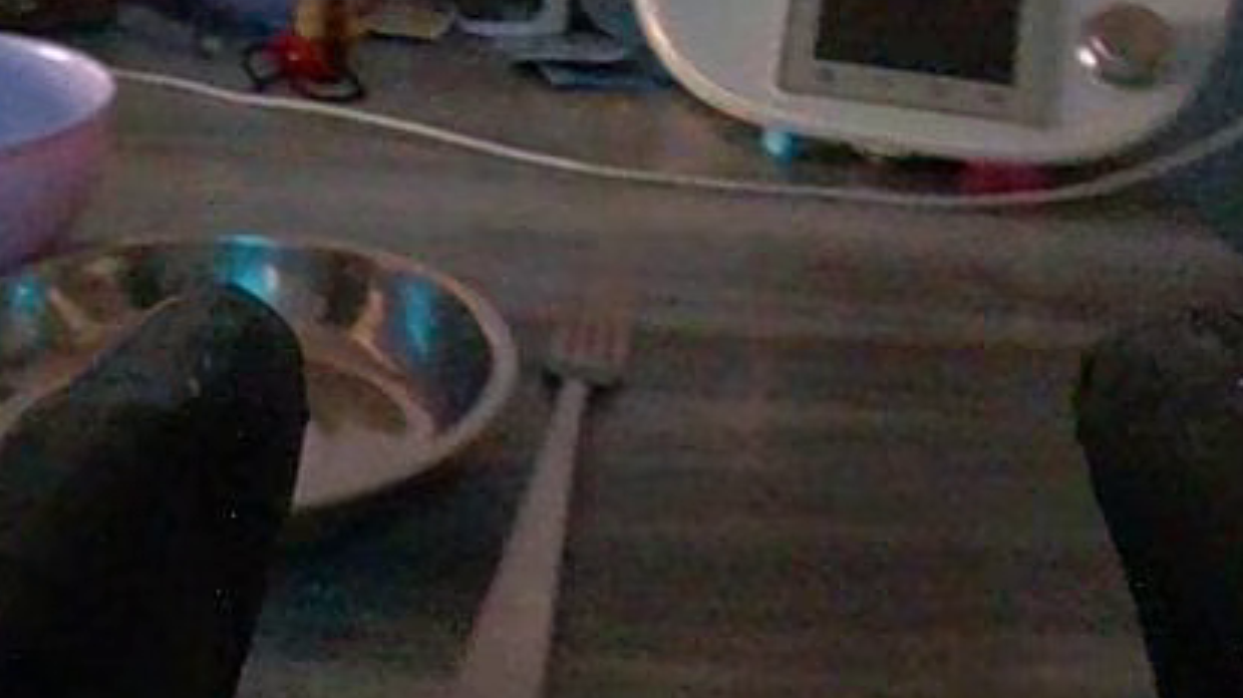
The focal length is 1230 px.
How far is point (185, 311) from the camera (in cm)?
9.3
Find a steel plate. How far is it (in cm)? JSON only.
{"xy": [374, 410], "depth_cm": 29.7}
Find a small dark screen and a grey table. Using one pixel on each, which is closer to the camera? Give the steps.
Small dark screen: at (913, 25), depth ≈ 54.5 cm
Grey table: at (901, 633), depth ≈ 24.5 cm
Depths: 24.5 < 54.5
Closer: grey table
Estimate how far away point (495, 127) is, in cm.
55.0
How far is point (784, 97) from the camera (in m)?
0.537
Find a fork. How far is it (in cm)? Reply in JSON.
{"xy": [531, 558], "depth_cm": 25.5}
